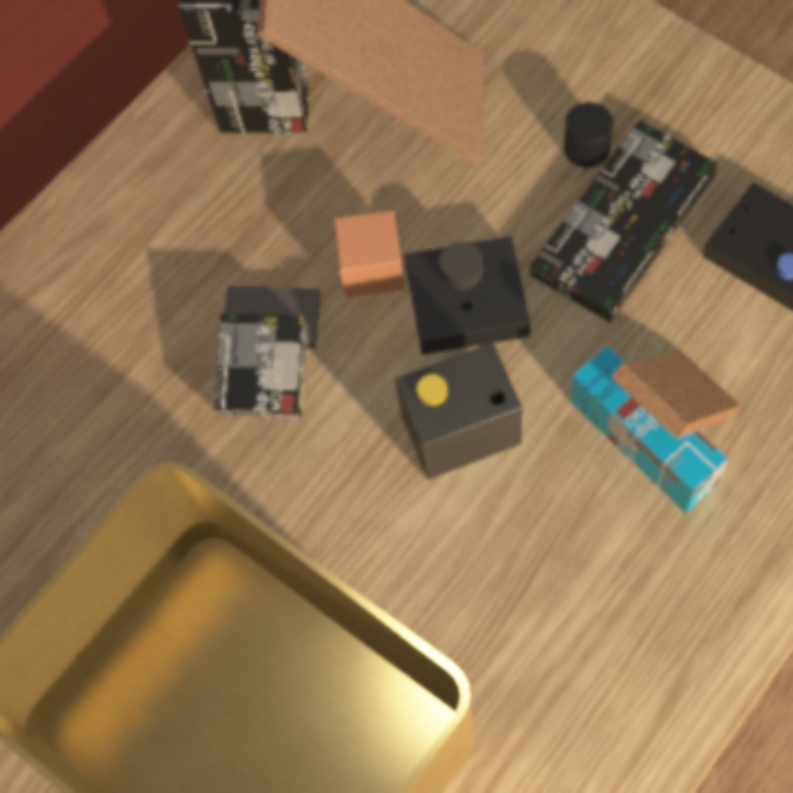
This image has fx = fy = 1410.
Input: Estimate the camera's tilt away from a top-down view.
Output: 23°
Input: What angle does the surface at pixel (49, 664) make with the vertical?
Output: 0°
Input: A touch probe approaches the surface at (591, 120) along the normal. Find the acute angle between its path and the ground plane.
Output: 90°
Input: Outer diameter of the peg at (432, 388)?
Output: 2 centimeters
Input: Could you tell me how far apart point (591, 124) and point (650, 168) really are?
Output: 6 centimeters
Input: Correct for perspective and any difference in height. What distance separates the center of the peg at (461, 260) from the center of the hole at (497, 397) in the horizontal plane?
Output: 13 centimeters
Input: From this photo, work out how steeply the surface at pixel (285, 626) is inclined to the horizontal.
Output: 0°
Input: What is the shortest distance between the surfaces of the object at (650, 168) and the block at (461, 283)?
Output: 1 centimeter
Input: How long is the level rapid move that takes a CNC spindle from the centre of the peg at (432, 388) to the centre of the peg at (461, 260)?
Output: 12 centimeters
